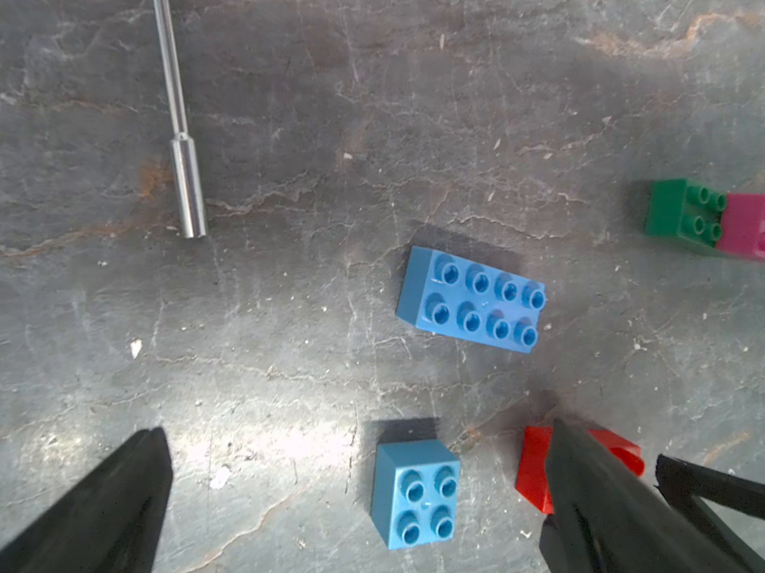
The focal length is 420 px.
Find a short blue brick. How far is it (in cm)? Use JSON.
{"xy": [416, 492], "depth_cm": 17.2}
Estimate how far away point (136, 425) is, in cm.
15.3
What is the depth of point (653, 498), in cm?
7.1
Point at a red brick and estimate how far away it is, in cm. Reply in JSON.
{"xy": [531, 466], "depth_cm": 21.1}
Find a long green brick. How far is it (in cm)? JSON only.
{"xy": [683, 215], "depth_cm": 23.1}
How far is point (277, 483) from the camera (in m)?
0.172
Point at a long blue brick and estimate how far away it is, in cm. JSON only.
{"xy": [471, 301], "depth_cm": 18.0}
